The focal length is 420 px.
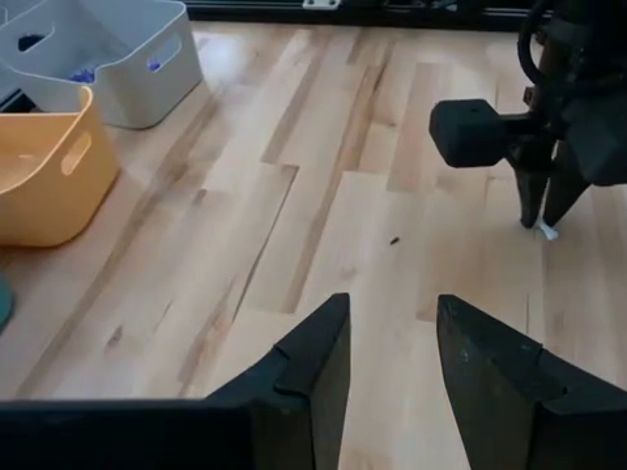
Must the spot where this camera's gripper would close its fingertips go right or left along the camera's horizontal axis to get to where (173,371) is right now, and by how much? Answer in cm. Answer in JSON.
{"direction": "left", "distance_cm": 11.8}

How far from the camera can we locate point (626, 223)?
1.044 ft

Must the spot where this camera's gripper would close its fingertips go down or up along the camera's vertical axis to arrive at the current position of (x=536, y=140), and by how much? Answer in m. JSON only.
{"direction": "up", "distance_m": 0.086}

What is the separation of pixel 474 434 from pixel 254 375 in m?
0.045

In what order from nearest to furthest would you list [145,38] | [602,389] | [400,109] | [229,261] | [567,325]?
[602,389] → [567,325] → [229,261] → [400,109] → [145,38]

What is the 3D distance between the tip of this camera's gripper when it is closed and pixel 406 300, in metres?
0.208

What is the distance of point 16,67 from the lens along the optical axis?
51.8cm

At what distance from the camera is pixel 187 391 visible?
29.4 cm

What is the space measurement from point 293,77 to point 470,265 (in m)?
0.325

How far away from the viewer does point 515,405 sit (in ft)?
0.201

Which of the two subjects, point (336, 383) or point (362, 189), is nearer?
point (336, 383)

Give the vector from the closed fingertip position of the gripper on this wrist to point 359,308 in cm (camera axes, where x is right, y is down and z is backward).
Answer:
(1.4, 3.4, -20.3)

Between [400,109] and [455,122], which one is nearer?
[455,122]

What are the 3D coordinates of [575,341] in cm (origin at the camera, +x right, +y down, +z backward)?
(17.8, 7.2, -26.8)

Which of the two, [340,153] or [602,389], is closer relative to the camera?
[602,389]

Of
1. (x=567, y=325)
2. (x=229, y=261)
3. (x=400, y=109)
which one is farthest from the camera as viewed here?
(x=400, y=109)

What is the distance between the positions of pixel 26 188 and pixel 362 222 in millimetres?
256

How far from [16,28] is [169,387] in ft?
1.558

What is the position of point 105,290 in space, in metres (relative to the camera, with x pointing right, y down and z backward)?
(-0.167, 0.045, -0.358)

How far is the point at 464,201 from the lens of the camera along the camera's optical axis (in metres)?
0.358

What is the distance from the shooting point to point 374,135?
16.92 inches

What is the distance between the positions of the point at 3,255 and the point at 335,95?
0.354 metres

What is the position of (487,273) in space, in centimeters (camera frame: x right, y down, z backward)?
(13.3, 2.9, -31.1)

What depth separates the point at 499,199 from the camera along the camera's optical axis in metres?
0.354

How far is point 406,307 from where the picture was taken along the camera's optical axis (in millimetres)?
305

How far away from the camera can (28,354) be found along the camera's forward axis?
0.331 metres

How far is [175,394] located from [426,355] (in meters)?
0.171
